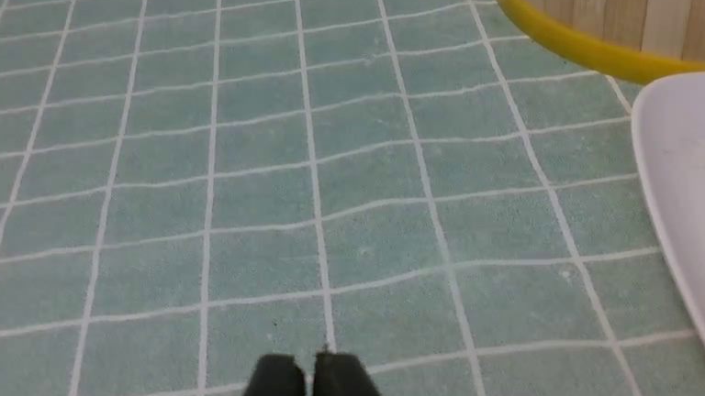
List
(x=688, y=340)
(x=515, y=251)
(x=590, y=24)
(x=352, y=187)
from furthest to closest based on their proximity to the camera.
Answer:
(x=590, y=24) > (x=352, y=187) > (x=515, y=251) > (x=688, y=340)

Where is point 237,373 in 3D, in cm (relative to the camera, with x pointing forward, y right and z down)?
(28.7, -4.0, 6.2)

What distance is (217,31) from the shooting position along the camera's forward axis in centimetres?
46.8

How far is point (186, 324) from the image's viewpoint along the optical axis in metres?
0.305

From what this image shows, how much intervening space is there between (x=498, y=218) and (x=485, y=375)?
0.077 meters

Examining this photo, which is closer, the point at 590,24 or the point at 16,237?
the point at 16,237

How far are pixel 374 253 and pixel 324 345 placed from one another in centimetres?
4.9

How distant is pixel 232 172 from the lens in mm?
370

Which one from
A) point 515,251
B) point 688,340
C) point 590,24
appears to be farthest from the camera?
point 590,24

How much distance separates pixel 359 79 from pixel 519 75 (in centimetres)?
7.7

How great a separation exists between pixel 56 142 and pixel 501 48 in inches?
8.97

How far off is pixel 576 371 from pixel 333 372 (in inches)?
7.42

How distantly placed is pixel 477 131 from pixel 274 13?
160 mm

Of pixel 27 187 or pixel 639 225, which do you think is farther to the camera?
pixel 27 187

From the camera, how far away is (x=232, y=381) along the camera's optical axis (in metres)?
0.284

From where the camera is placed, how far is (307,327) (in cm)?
29.9

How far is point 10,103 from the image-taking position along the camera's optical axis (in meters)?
0.429

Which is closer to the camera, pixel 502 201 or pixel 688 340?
pixel 688 340

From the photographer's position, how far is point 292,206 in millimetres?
350

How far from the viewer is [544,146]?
0.367 m

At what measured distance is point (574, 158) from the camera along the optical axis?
35.9 centimetres

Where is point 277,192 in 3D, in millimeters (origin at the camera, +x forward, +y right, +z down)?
(358, -32, -3)

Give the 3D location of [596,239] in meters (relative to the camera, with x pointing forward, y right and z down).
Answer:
(0.323, 0.092, 0.016)
